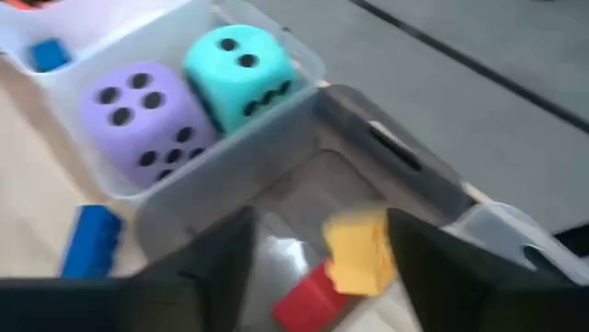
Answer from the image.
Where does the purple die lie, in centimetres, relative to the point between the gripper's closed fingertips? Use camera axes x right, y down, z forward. (-12.1, -5.2, 11.1)
